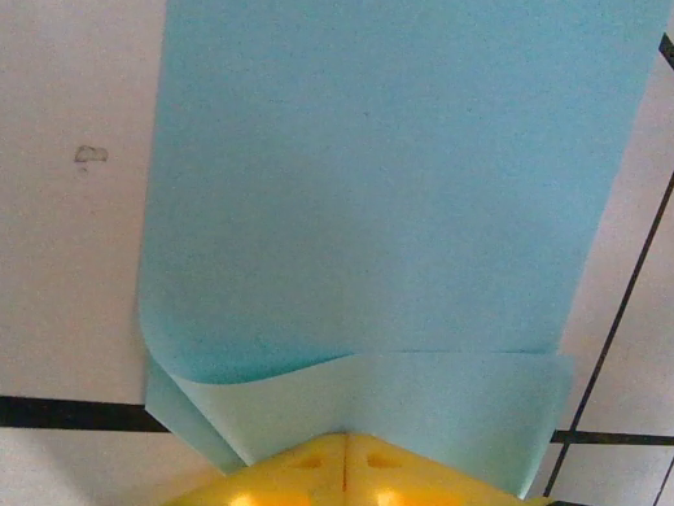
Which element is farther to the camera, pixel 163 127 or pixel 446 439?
pixel 446 439

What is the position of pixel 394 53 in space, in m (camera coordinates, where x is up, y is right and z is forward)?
(0.030, 0.009, 0.078)

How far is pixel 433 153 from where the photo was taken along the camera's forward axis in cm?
8.8

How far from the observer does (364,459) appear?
7.9cm

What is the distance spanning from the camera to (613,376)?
0.153 m

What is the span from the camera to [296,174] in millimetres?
73

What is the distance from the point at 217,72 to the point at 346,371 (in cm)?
5.2

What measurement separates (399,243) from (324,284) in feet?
0.053

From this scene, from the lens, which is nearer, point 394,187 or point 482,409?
point 394,187

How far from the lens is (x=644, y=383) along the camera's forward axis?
16.9 centimetres

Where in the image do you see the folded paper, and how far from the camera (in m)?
(397, 192), 0.085 m

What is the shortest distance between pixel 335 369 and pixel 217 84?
48mm

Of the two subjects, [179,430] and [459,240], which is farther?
[459,240]

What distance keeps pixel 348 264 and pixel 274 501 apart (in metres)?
0.037

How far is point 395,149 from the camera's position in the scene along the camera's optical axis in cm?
8.3

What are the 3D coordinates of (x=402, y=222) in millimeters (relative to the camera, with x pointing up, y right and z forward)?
(5, 11, 87)

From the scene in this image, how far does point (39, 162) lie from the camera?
0.179 ft

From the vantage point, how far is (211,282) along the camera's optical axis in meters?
0.070
